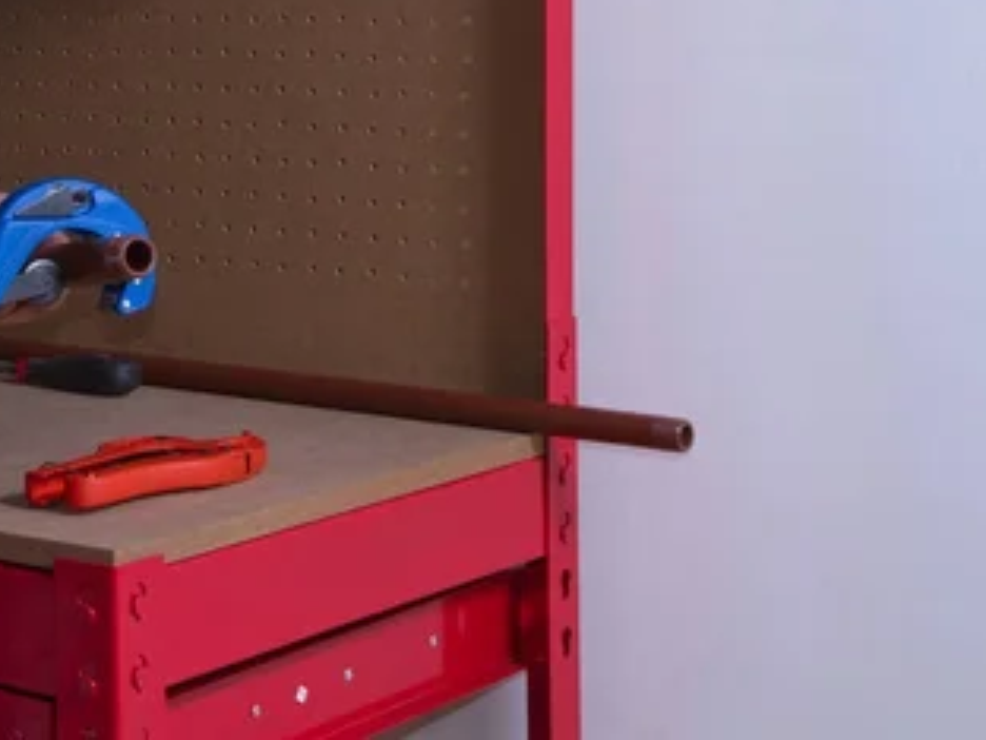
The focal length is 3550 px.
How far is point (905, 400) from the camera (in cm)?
298.0
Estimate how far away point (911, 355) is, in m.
2.975
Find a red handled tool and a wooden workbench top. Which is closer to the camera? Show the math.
Red handled tool: pixel (146, 469), depth ≈ 256.9 cm
Wooden workbench top: pixel (23, 428), depth ≈ 288.9 cm
Depths: 256.9 < 288.9
Closer to the camera: red handled tool
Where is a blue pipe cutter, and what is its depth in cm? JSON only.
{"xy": [30, 235], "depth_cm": 263.3}
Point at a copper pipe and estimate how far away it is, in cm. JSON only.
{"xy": [387, 396], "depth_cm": 292.7}
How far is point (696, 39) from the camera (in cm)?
308.4
